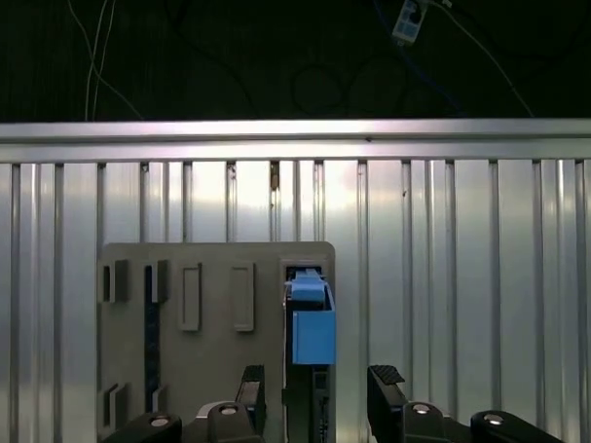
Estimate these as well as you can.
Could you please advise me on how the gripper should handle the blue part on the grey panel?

Line up the fingers on either side of it and close them gently, so that it isn't squeezed too hard or knocked against the panel.

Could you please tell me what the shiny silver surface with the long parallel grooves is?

It looks like a metal worktable made of slotted aluminium profiles.

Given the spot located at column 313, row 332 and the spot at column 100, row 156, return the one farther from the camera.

The spot at column 100, row 156.

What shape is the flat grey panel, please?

It looks roughly rectangular, with rounded corners at the top.

